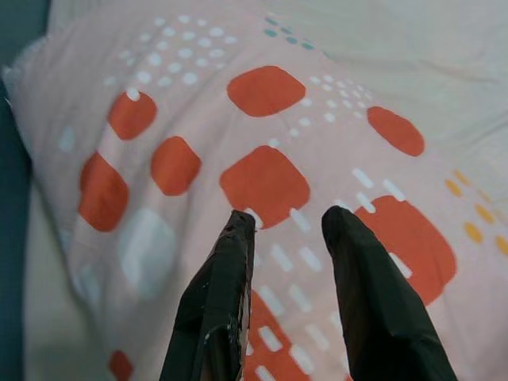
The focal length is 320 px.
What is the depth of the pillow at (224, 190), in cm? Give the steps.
Real size ≈ 39.0 cm
Endpoints: (43, 190), (477, 190)
Size in pixels = 477 - 43 = 434 px
Distance from the camera = focal length · real size / size in pixels = 320 · 39.0 / 434 = 28.8 cm
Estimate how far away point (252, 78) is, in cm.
28.6
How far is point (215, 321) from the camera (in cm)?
6.3
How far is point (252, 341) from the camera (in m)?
0.19
